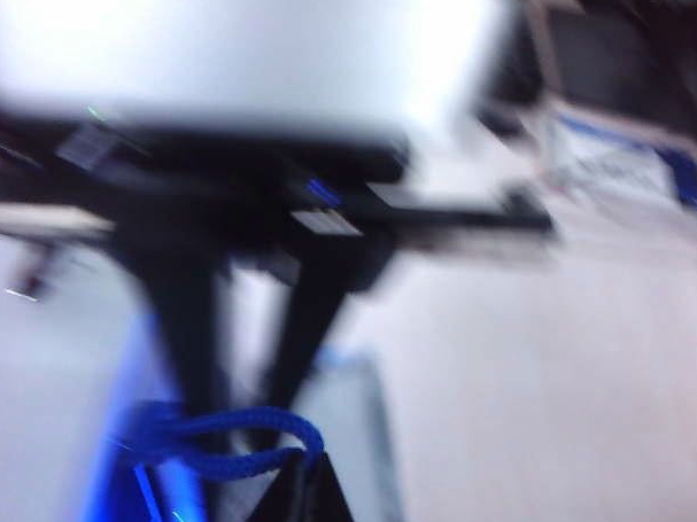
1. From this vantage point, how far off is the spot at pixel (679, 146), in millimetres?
654 millimetres
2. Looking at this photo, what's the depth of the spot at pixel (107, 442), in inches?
14.1 inches
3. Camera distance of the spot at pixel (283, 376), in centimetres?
13.0 centimetres
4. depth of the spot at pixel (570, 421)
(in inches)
17.0 inches
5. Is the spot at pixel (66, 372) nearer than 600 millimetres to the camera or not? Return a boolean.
true
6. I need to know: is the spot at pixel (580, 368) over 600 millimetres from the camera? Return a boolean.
false
